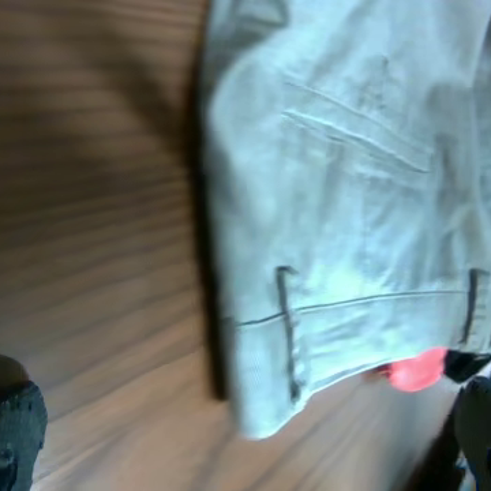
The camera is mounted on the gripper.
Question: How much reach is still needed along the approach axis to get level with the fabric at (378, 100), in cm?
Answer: Roughly 14.3 cm

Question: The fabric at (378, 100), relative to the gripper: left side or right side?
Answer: Right

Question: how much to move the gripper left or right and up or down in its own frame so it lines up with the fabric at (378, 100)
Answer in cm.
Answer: Right 6.0 cm / up 4.3 cm

